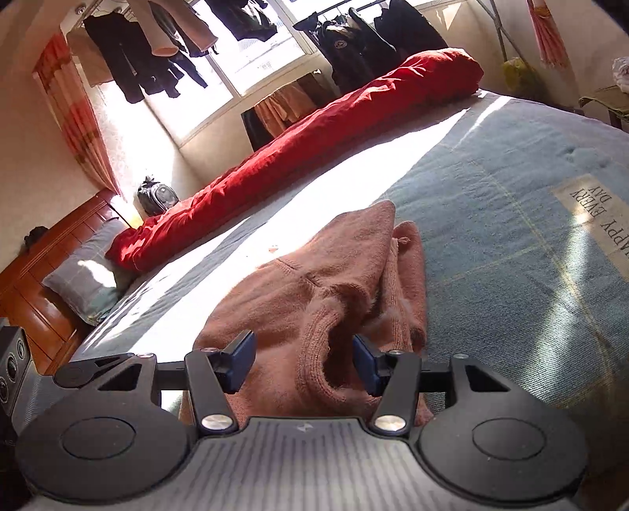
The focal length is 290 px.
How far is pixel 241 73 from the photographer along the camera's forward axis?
218.1 cm

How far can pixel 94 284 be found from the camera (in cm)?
114.8

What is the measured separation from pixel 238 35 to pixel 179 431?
7.473 feet

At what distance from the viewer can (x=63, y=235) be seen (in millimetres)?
1214

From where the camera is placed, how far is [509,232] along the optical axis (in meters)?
0.237

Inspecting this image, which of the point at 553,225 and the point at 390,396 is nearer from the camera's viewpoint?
the point at 390,396

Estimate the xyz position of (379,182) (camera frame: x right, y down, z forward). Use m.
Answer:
(0.135, -0.159, 0.502)

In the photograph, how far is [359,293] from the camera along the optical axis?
0.193 metres

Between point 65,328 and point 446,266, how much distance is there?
4.991 ft

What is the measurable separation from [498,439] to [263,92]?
272.8 centimetres

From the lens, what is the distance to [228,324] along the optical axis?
0.253 m

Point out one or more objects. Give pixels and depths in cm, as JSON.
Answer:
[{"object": "bed", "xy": [491, 204], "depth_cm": 28.2}, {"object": "long red quilt", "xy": [314, 130], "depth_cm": 83.6}]

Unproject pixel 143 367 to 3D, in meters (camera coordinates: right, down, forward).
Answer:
(-0.049, 0.030, 0.076)

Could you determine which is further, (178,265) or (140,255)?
(140,255)

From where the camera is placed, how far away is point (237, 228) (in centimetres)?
84.6

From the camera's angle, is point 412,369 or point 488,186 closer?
point 412,369

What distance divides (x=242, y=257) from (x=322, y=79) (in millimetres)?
1734

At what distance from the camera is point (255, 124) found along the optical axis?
1.858 meters
